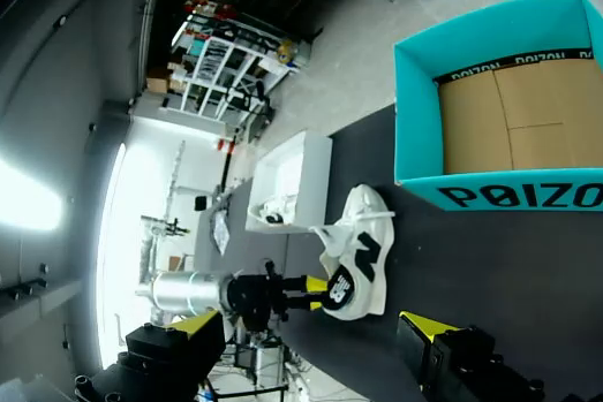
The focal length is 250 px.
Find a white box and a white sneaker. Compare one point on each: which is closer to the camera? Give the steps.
White box: pixel (280, 166), depth ≈ 98.3 cm
White sneaker: pixel (360, 240), depth ≈ 46.5 cm
Comparison: 46.5 < 98.3
Closer: white sneaker
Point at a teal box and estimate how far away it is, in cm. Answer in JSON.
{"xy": [457, 47], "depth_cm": 28.5}
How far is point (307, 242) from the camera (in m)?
0.75
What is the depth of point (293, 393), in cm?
193.1
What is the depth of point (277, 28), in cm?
261.2
